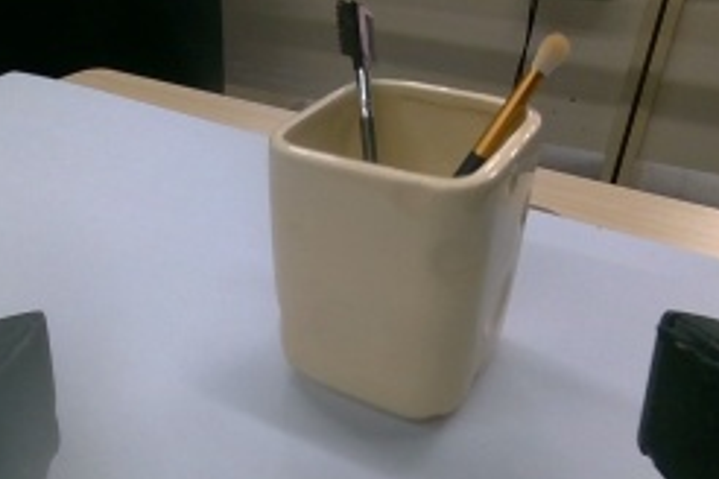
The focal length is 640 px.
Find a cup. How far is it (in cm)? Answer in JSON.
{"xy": [398, 235], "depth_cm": 20.7}
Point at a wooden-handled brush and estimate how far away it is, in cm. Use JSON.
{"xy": [556, 48], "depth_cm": 22.5}
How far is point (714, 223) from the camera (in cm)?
41.1
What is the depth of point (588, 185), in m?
0.461
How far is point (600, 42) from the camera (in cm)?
131.0
